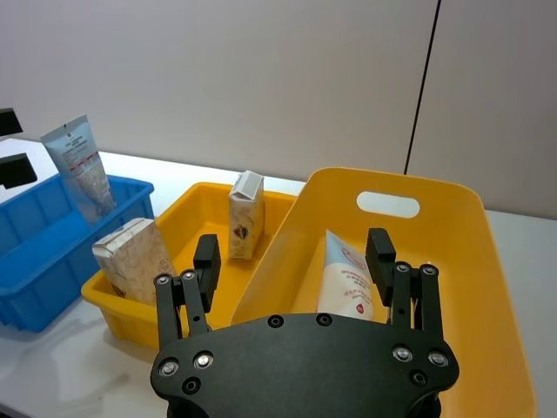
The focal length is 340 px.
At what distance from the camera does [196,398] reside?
0.10 metres

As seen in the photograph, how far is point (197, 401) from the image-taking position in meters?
0.10

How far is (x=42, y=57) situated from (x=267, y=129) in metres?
0.47

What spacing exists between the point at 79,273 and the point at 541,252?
59.3cm

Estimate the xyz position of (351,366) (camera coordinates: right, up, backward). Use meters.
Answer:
(0.022, -0.048, -0.103)

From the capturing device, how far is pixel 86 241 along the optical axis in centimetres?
40.1

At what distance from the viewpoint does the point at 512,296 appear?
398 millimetres

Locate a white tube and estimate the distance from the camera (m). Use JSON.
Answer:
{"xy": [79, 166], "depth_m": 0.422}

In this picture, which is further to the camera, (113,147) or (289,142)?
(113,147)

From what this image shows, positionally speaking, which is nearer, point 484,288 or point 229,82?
point 484,288

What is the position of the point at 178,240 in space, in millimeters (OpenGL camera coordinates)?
(-140, -47, -473)

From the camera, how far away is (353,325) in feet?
0.38

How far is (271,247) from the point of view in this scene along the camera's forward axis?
32.3cm

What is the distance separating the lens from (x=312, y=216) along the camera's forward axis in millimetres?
429

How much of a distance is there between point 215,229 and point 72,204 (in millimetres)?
244

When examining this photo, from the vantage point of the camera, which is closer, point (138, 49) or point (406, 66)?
point (406, 66)

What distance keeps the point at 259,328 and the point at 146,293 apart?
0.933 ft

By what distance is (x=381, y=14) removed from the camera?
429 mm
